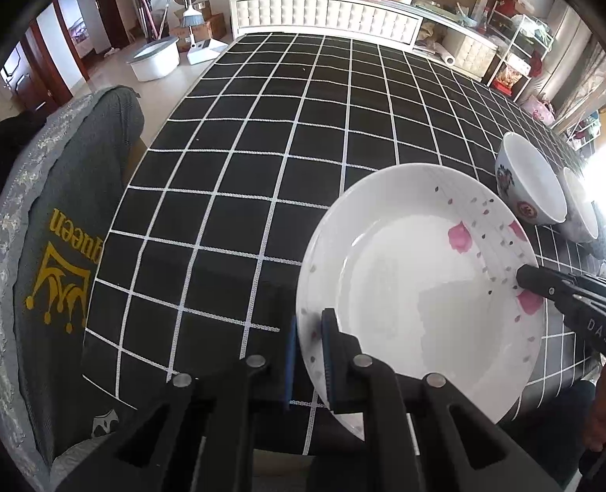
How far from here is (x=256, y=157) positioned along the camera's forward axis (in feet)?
0.656

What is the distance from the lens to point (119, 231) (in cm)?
17.0

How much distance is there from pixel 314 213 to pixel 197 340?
4.99 inches

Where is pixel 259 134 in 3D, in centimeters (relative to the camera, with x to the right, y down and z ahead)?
(-4.3, -10.8, 21.1)

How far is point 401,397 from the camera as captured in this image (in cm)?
5.6

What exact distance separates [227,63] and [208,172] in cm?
23.0

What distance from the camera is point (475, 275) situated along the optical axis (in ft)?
0.497

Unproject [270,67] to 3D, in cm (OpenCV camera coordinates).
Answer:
(-4.7, -25.1, 26.5)

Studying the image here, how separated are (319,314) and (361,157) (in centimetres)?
14.9

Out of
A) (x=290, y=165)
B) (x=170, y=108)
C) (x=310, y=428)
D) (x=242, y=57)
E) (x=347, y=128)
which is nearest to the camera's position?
(x=310, y=428)

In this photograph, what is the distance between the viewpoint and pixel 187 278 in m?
0.159

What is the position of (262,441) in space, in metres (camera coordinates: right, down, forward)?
(-0.028, 0.130, 0.119)

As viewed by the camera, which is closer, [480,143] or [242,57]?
[480,143]

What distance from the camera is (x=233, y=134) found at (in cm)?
21.1

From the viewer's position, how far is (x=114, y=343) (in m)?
0.136

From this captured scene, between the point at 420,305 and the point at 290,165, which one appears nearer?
the point at 420,305

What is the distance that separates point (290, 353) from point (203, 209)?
5.58 inches

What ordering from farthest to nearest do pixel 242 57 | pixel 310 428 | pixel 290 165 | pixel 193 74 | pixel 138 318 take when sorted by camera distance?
pixel 193 74 → pixel 242 57 → pixel 290 165 → pixel 138 318 → pixel 310 428

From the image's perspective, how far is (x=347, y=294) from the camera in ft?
0.462

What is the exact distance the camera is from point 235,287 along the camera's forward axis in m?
0.159

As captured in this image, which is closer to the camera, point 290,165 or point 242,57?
point 290,165

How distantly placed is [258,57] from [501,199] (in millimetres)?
382

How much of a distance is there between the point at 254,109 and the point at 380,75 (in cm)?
19.8
